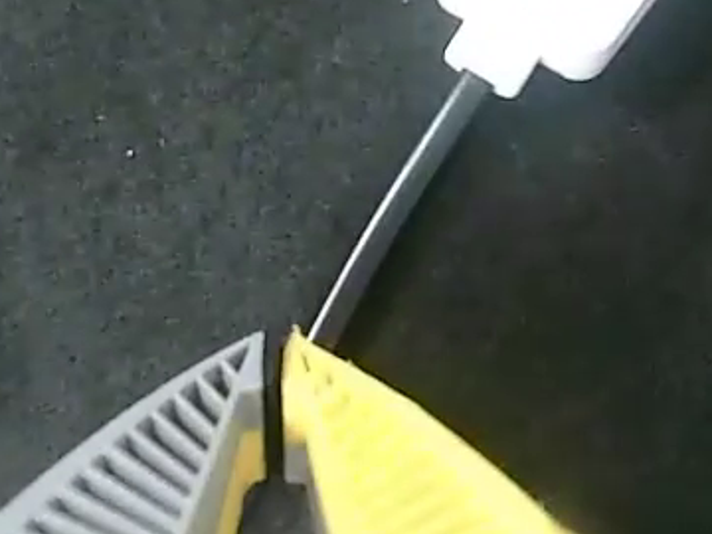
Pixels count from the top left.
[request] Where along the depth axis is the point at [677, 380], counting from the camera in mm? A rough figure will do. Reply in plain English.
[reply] Seen from the camera, the point at [677, 380] lies at a depth of 130 millimeters.
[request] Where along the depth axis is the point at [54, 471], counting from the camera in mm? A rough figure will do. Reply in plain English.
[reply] Seen from the camera, the point at [54, 471] lies at a depth of 99 millimeters.
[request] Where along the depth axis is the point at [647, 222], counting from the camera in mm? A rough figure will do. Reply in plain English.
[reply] Seen from the camera, the point at [647, 222] lies at a depth of 132 millimeters.
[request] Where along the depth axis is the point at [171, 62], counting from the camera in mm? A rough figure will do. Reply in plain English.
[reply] Seen from the camera, the point at [171, 62] lies at a depth of 149 millimeters.
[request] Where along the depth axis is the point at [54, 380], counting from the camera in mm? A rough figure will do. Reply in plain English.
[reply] Seen from the camera, the point at [54, 380] lies at a depth of 151 millimeters.
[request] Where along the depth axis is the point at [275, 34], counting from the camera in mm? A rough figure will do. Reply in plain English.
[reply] Seen from the camera, the point at [275, 34] lies at a depth of 146 millimeters.
